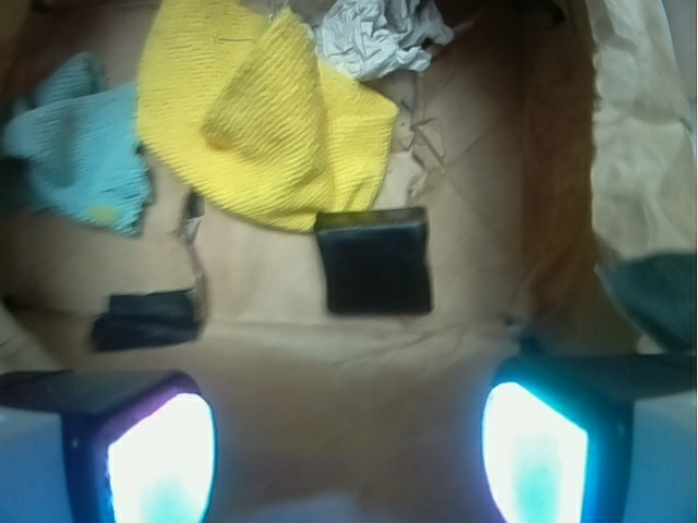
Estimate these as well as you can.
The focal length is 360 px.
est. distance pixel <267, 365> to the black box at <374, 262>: 73mm
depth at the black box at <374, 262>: 144mm
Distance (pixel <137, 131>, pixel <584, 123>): 194mm
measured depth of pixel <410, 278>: 145mm
